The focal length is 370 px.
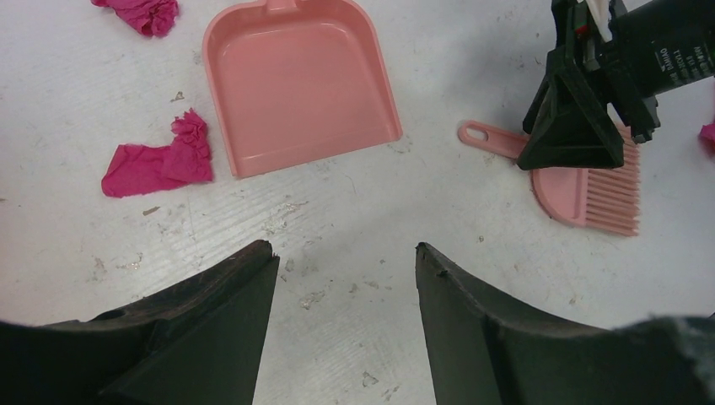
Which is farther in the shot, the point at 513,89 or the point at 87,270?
the point at 513,89

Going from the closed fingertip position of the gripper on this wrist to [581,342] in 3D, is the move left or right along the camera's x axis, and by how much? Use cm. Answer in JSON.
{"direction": "right", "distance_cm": 3.1}

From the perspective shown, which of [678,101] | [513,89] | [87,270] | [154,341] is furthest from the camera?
[678,101]

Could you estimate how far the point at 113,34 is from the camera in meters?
0.28

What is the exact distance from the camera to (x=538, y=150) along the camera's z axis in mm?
296

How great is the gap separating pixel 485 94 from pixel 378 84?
10.9 centimetres

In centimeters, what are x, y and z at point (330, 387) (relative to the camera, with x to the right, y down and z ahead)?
(-2.0, 14.2, 28.6)

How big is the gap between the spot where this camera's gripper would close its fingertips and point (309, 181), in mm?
161

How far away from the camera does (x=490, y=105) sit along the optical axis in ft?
1.14

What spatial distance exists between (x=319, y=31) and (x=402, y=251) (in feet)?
0.67

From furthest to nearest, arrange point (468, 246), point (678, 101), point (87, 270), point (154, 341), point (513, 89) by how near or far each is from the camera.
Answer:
1. point (678, 101)
2. point (513, 89)
3. point (468, 246)
4. point (87, 270)
5. point (154, 341)

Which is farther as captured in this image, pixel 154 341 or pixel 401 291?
pixel 401 291

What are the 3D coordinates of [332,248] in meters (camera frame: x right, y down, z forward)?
(-0.019, 0.034, 0.300)

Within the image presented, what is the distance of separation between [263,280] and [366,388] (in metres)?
0.20

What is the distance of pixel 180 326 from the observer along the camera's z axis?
71mm

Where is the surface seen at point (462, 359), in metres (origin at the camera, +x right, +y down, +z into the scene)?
(0.024, 0.034, 0.081)

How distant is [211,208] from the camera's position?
284mm

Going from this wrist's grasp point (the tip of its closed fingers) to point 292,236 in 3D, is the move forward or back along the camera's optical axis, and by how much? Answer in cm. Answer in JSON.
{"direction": "forward", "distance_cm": 14.5}

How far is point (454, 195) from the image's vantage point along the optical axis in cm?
32.8

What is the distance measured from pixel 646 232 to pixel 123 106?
494mm

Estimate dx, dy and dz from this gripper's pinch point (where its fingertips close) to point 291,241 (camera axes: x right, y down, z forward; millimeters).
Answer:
(-46, 11, 144)

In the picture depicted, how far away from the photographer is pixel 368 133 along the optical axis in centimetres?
31.7

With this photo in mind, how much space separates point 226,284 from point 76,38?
0.30m

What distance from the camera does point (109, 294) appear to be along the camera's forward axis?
0.26 m

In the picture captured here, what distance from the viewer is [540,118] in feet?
0.95

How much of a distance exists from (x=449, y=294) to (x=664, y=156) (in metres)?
0.43
